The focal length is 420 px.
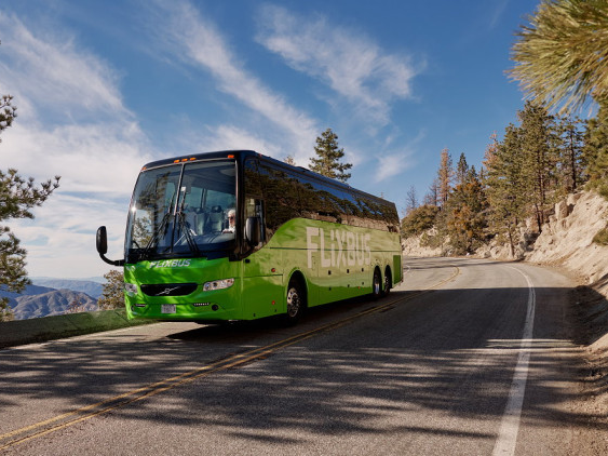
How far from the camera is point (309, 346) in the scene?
727cm

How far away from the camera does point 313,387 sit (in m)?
4.94

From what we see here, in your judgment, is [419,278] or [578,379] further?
[419,278]

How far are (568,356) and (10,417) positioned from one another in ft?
24.7

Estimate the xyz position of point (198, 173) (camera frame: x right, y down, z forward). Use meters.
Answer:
(-2.20, -1.13, 8.48)

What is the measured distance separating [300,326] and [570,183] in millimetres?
60047

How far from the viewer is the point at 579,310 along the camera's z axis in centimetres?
1190

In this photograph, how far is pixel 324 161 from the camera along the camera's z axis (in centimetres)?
4839

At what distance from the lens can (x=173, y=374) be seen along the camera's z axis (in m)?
5.43

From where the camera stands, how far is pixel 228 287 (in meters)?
7.77

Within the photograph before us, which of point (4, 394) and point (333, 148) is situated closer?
point (4, 394)

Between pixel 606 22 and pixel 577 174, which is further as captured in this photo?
pixel 577 174

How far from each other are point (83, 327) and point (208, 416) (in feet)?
21.9

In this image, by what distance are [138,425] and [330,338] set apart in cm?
471

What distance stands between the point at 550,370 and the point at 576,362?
0.74 meters

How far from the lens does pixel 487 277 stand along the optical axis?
25.0m

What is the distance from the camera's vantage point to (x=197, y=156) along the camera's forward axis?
8.64 metres

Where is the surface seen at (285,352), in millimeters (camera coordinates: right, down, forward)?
(-313, 2013, 6745)

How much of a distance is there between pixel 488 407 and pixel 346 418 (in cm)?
154

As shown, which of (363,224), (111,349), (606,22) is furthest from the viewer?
(363,224)

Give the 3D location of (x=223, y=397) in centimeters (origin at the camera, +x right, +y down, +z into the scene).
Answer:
(-90, 186, 454)

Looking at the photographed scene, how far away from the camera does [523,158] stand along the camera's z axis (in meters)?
56.7

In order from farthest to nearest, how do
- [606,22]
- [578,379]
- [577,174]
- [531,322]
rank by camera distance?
1. [577,174]
2. [531,322]
3. [578,379]
4. [606,22]
